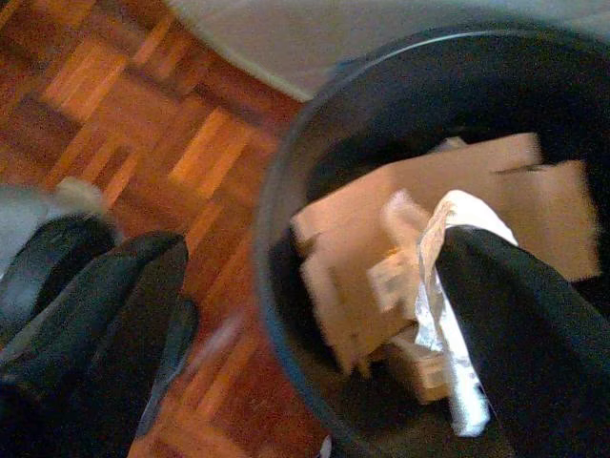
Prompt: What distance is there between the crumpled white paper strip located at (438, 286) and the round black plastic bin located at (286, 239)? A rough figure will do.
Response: 167 millimeters

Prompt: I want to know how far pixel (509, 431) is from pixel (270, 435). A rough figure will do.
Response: 602 millimeters

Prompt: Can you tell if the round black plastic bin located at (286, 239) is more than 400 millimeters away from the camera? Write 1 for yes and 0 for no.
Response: 0

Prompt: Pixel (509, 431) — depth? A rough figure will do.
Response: 72 millimeters

